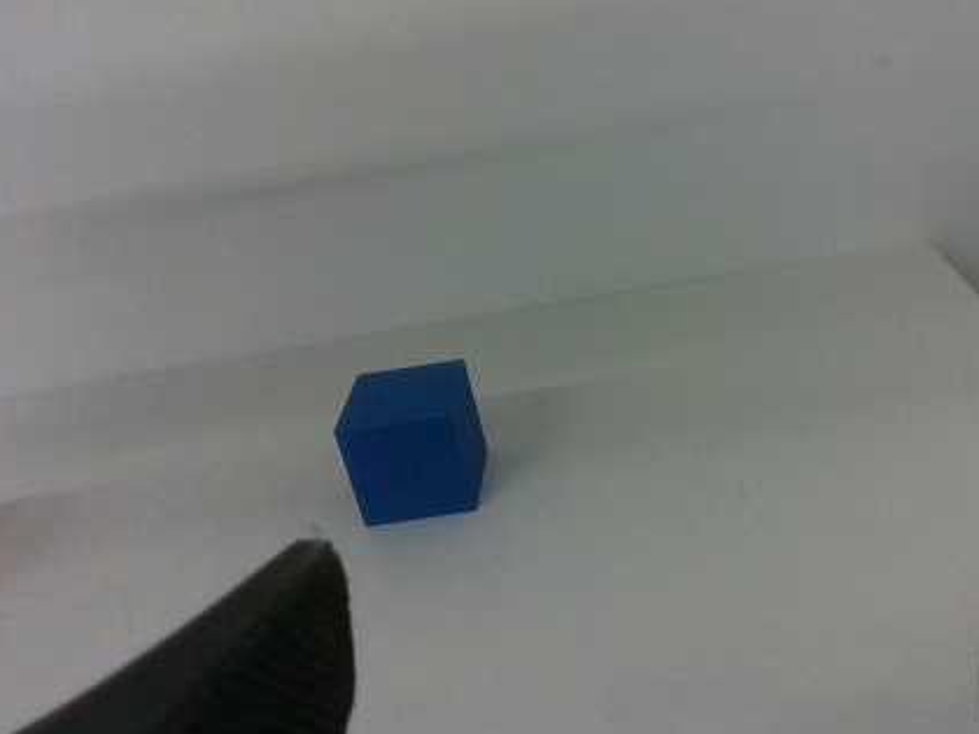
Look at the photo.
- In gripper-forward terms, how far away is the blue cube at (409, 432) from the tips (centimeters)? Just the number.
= 30.2
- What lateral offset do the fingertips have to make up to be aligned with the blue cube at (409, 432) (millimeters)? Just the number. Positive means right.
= -94
